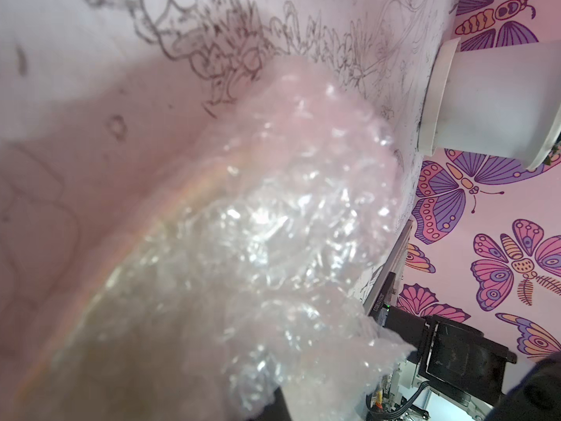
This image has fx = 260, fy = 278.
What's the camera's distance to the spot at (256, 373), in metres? 0.063 metres.
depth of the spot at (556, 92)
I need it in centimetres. 33.0 centimetres.
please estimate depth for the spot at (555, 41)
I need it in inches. 13.5 inches.
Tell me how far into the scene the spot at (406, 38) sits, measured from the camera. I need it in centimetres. 19.8 centimetres.
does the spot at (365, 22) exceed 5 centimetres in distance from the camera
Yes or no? Yes.
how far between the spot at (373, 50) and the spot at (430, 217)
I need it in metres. 0.568 metres.
